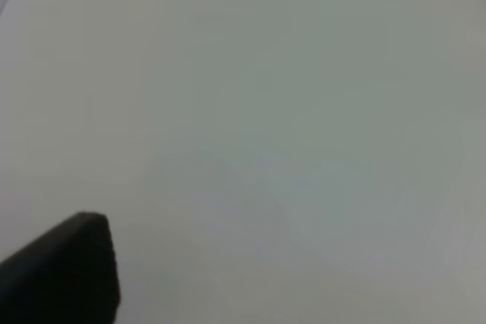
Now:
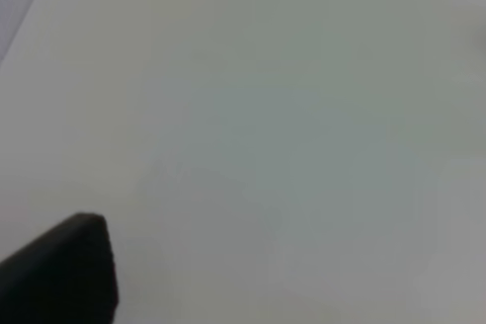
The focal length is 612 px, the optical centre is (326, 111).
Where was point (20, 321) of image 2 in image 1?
on the gripper
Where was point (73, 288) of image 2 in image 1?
on the gripper
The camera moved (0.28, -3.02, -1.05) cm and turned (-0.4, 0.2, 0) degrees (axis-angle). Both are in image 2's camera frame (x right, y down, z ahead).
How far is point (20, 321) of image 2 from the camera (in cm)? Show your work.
Same point in image 1: it moves with the camera, so can't triangulate
Depth: about 9.4 cm
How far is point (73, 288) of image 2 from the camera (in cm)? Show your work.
Same point in image 1: it moves with the camera, so can't triangulate
Depth: about 10.9 cm
